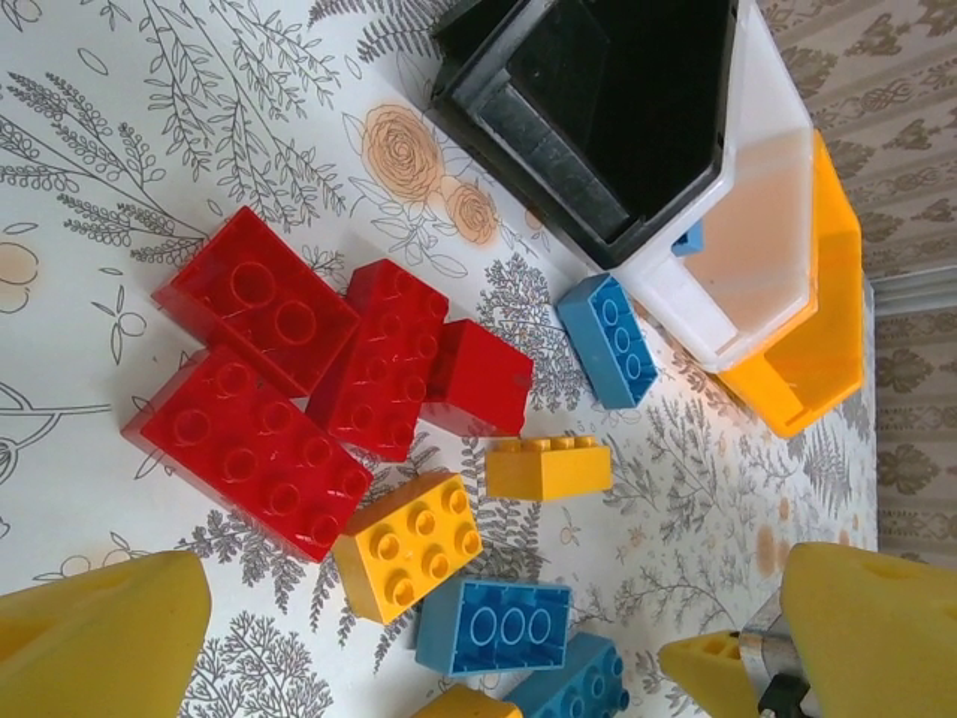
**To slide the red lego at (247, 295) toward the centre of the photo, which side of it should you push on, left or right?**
left

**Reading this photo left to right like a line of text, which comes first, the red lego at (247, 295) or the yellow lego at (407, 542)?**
the red lego

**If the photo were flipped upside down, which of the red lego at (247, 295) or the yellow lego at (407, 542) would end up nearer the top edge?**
the yellow lego

